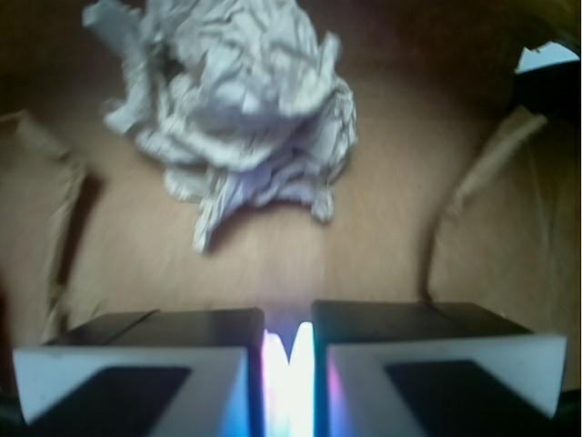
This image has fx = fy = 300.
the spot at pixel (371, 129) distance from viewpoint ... 4 inches
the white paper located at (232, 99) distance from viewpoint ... 2 inches
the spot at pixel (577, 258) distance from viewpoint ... 4 inches
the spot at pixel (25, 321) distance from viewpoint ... 3 inches
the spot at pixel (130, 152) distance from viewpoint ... 4 inches
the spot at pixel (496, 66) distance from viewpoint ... 4 inches
